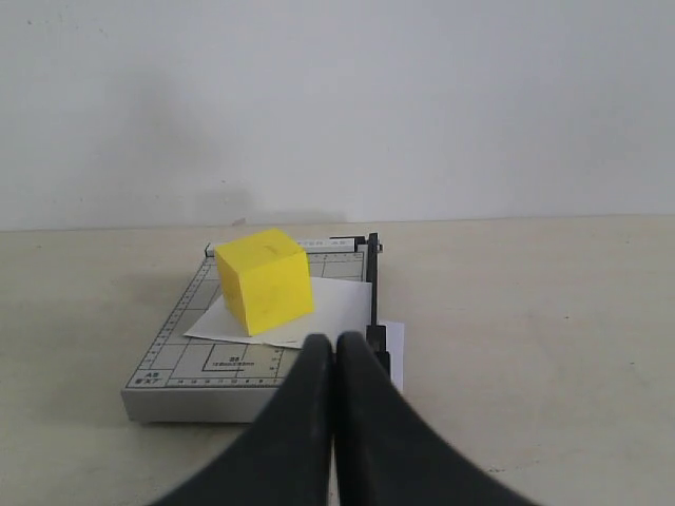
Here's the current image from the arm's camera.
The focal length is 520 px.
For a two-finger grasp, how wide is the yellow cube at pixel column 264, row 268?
0.08 m

